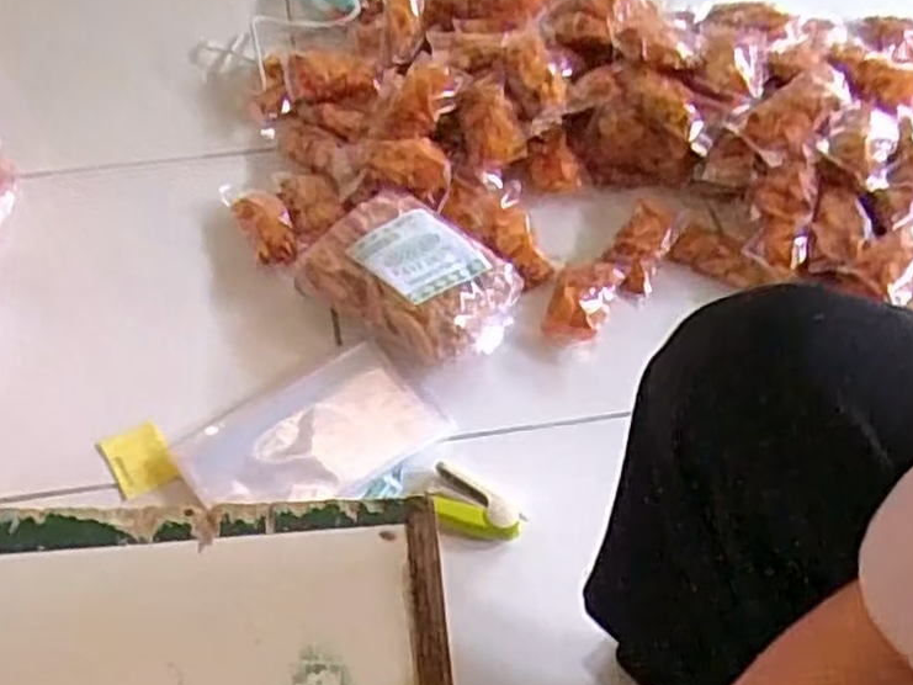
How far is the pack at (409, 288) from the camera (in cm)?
83.9
